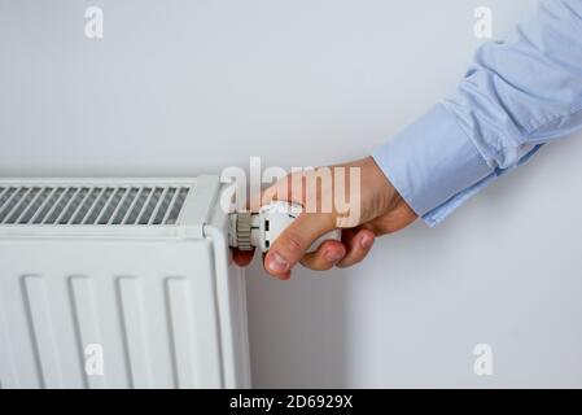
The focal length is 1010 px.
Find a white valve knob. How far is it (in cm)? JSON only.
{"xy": [267, 227], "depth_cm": 80.2}
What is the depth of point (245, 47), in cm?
84.7
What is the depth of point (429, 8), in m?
0.83
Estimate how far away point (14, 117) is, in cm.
88.7
